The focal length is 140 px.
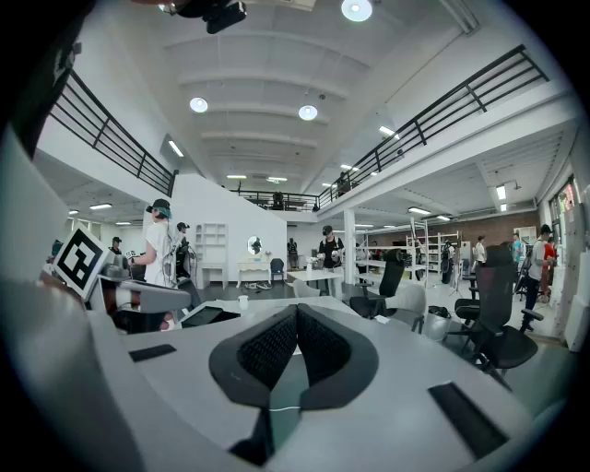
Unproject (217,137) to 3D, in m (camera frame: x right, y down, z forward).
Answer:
(-3.719, -4.558, 5.012)

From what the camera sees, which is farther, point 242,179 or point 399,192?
point 242,179

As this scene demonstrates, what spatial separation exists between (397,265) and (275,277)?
3.670m

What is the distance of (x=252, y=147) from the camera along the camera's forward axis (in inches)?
235.17

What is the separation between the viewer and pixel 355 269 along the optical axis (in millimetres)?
4030

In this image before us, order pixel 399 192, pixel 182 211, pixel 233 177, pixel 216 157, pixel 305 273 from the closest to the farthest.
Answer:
pixel 305 273, pixel 399 192, pixel 182 211, pixel 216 157, pixel 233 177

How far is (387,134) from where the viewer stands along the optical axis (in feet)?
14.513

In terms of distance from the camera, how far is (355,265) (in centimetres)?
404.0

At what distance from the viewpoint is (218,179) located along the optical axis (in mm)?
7639

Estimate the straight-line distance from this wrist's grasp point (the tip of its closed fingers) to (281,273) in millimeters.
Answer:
4261

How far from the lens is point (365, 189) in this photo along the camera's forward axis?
10.686 ft

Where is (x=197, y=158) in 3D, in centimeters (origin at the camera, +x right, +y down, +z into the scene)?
(-465.2, -367.4, 507.8)

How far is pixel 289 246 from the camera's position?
265.01 inches

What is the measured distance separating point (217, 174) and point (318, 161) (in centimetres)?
612.4

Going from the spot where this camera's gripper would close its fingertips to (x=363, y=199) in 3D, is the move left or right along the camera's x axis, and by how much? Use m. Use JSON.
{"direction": "right", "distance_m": 1.741}

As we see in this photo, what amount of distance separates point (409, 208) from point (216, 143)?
27.525 ft

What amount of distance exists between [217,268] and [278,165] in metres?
6.532

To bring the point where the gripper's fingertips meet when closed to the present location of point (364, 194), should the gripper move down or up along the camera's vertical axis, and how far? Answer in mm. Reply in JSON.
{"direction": "up", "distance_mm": 1189}

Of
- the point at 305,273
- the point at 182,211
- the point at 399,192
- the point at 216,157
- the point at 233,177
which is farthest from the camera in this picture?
the point at 233,177

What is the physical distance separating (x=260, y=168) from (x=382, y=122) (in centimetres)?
662.0

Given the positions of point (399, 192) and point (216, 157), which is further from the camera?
point (216, 157)

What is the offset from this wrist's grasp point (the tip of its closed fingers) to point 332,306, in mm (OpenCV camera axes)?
(268, 484, 903)

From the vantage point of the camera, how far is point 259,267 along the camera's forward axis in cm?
396.2

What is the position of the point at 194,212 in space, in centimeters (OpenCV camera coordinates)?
(-324.5, -79.2, 373.9)

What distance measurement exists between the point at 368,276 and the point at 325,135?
232.66 inches

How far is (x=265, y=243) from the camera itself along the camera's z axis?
437.0cm

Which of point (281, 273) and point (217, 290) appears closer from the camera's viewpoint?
point (217, 290)
